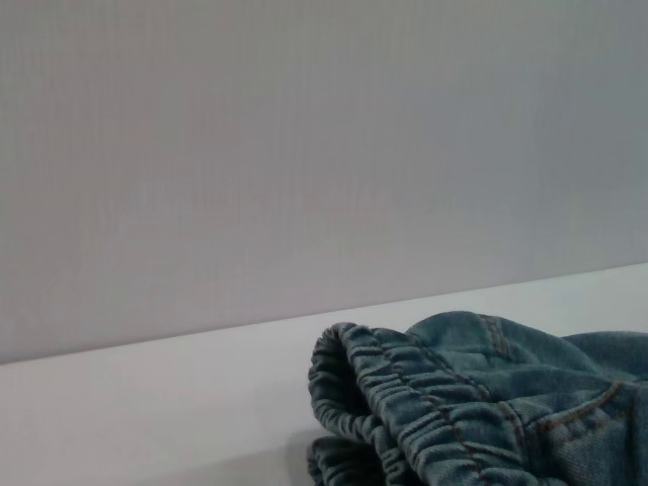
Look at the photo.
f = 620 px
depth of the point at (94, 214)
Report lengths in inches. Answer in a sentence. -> Seen from the camera, the point at (94, 214) lies at a depth of 16.1 in.
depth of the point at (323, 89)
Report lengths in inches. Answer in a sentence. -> Seen from the camera, the point at (323, 89) lies at a depth of 16.8 in.
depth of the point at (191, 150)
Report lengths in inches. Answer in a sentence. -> Seen from the camera, the point at (191, 150) lies at a depth of 16.3 in.
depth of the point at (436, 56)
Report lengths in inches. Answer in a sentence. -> Seen from the camera, the point at (436, 56) lies at a depth of 17.6 in.
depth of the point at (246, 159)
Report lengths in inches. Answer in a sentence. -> Seen from the camera, the point at (246, 159) lies at a depth of 16.9 in.
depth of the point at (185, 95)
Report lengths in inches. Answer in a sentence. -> Seen from the camera, the point at (185, 95) lies at a depth of 15.7 in.
